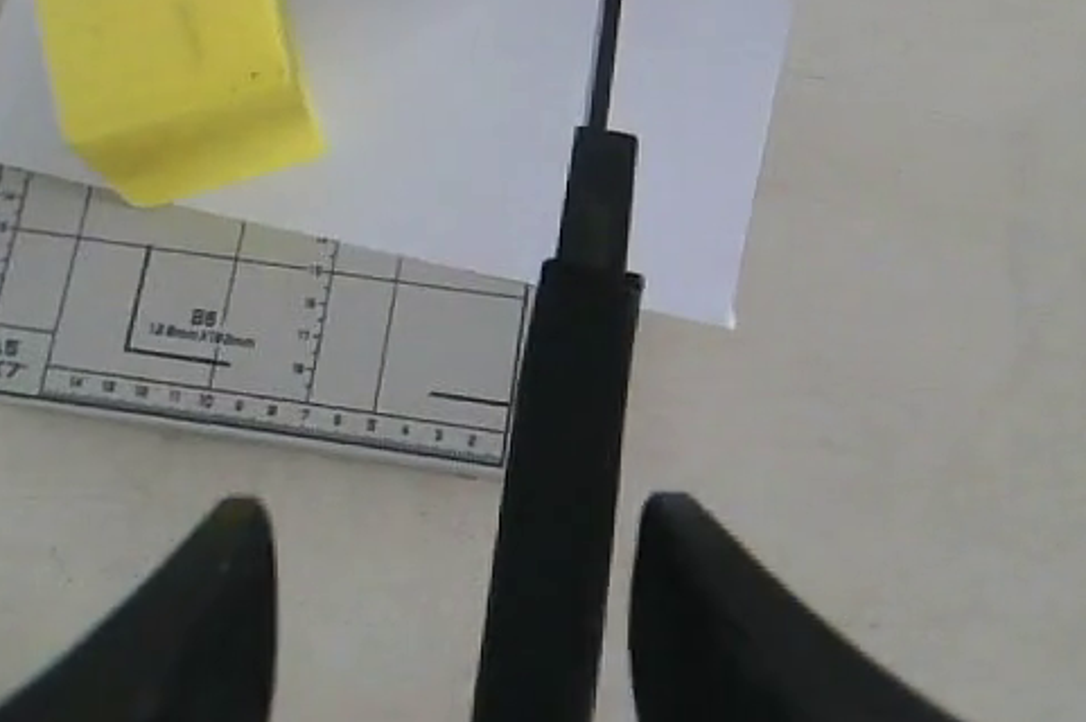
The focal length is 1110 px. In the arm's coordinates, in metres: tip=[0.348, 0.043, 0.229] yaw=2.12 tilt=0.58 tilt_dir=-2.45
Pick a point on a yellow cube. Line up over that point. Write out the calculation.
Yellow cube: pixel (179, 93)
Spot straight below the gripper: (482, 556)
Error right in the image ≈ -0.085 m
Error up in the image ≈ 0.114 m
Image right, in the arm's axes = (cos(yaw), sin(yaw)) = (cos(2.12), sin(2.12)) = (-0.522, 0.853)
Image up, in the arm's axes = (-sin(yaw), cos(yaw)) = (-0.853, -0.522)
Move = error right × image right + error up × image up = -0.085 × (-0.522, 0.853) + 0.114 × (-0.853, -0.522) = (-0.053, -0.132) m
New position = tip + move = (0.348, 0.043) + (-0.053, -0.132) = (0.295, -0.089) m
Length of the move = √((-0.053)² + (-0.132)²) = 0.142 m
Lined up already (within 0.02 m)? 0.142 ≥ 0.02, so no
